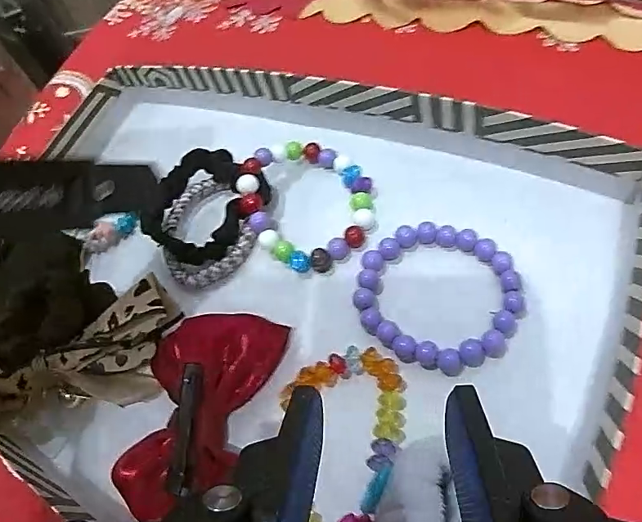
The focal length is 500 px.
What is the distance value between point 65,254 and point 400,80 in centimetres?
20.4

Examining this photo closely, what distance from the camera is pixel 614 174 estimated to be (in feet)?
0.613

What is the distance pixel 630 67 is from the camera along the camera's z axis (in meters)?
0.240

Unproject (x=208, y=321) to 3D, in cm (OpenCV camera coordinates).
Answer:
(-4.8, 2.5, 21.0)

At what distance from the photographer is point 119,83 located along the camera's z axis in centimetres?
31.5

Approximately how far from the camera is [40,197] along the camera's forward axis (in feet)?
0.354

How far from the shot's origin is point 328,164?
249mm

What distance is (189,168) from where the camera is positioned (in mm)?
260

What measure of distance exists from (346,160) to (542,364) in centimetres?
13.3

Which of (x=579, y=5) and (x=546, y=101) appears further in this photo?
(x=579, y=5)

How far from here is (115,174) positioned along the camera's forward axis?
0.536 ft

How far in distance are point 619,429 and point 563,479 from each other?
0.036 m

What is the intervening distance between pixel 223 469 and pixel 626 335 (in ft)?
0.520

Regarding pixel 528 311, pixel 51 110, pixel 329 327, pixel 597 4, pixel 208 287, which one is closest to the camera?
pixel 528 311

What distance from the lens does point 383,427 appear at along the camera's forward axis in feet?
0.595

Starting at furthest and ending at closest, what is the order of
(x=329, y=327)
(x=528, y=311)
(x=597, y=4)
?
(x=597, y=4)
(x=329, y=327)
(x=528, y=311)

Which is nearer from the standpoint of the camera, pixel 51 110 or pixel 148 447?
pixel 148 447

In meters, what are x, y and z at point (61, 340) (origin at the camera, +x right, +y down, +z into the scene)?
(-0.119, 0.035, 0.207)

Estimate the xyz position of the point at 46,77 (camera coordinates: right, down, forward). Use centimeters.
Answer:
(-70.5, -46.0, 108.0)

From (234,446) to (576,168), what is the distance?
18.8 cm

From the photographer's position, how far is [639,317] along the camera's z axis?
0.480 ft

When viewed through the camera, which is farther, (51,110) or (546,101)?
(51,110)

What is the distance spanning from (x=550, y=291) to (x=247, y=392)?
0.428 feet
